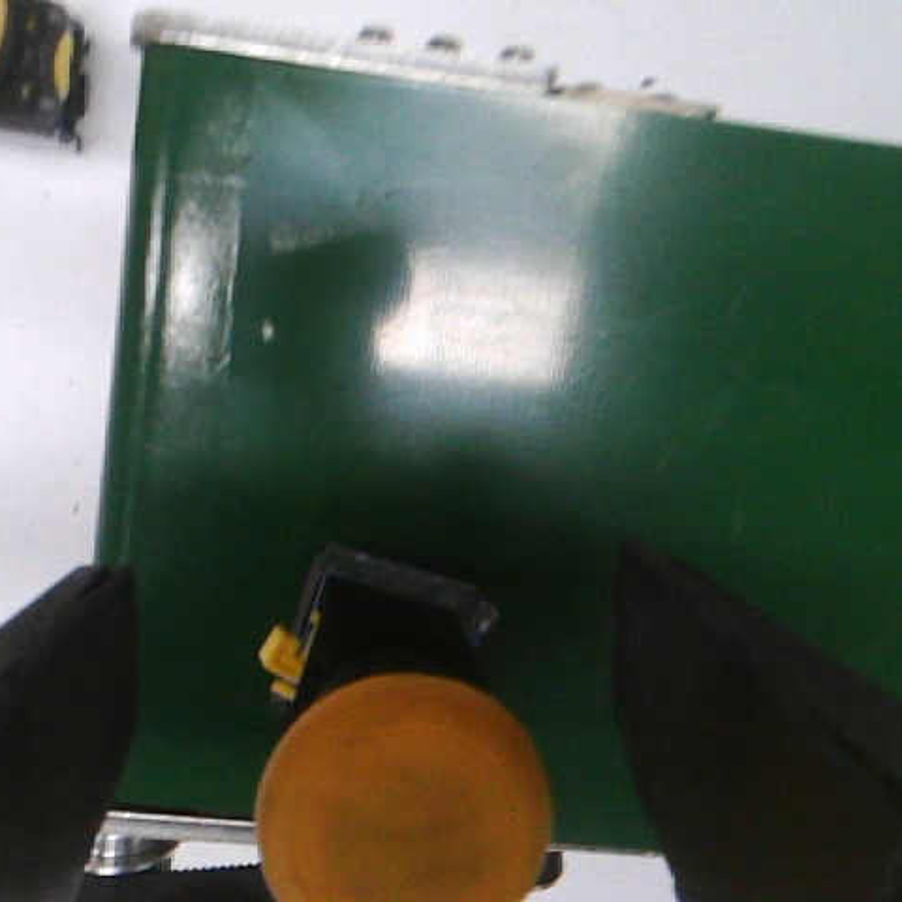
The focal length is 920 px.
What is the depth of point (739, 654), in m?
0.09
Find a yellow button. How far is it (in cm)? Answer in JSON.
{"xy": [404, 790], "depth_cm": 11.0}
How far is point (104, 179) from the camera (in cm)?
24.5
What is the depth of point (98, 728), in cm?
10.5
